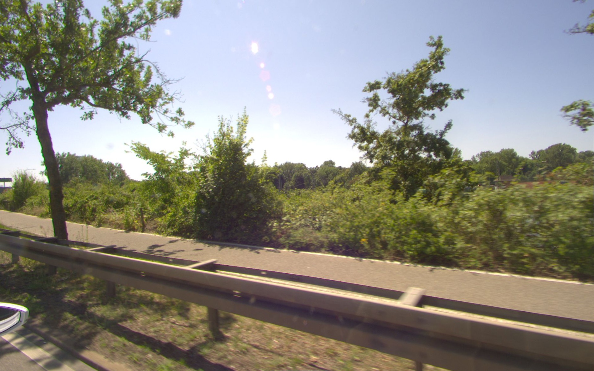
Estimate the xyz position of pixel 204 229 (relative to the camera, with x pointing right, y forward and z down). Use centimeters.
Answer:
(-263, 858, 104)

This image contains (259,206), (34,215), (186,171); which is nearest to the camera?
(259,206)

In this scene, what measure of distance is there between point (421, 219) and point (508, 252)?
1372 millimetres

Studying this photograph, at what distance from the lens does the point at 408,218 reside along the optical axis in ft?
18.5

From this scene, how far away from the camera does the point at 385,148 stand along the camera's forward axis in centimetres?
1256

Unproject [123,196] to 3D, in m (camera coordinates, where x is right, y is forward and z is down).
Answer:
(-8.00, 13.94, 0.24)

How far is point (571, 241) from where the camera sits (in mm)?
4621

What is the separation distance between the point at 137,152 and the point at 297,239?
978 centimetres

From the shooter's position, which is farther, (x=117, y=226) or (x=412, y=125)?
(x=412, y=125)

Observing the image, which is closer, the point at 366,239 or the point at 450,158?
the point at 366,239

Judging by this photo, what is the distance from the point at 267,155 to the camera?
7.99 metres

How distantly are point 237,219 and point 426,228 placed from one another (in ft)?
15.2

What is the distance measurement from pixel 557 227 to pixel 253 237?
5.92 metres

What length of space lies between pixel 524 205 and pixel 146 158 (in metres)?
13.3

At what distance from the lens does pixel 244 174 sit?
810cm

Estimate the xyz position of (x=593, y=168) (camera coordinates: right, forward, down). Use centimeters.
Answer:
(670, 686, -48)

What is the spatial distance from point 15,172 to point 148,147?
17062mm

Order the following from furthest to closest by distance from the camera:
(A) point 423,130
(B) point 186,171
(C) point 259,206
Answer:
(B) point 186,171 → (A) point 423,130 → (C) point 259,206

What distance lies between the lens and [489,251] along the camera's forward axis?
5.01 metres

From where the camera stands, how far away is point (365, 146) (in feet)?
45.3

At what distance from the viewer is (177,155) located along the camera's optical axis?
43.3ft

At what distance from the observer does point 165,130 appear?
992 centimetres

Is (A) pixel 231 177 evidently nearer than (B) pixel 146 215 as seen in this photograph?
Yes
